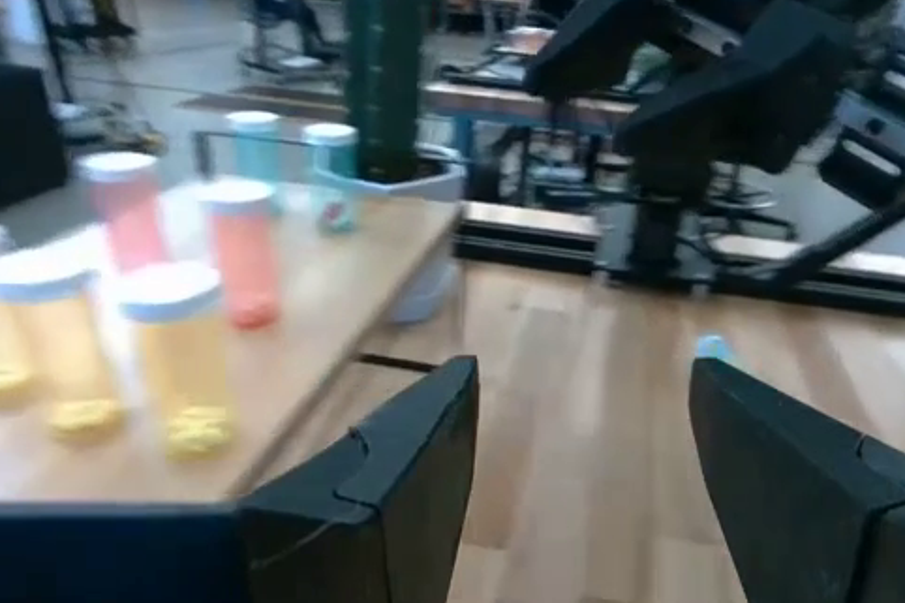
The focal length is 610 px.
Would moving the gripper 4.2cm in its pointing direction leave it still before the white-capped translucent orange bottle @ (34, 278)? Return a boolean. True
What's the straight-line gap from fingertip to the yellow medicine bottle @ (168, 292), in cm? ~13.8cm.
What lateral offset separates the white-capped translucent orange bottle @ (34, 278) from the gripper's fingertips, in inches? Left: 6.3in.
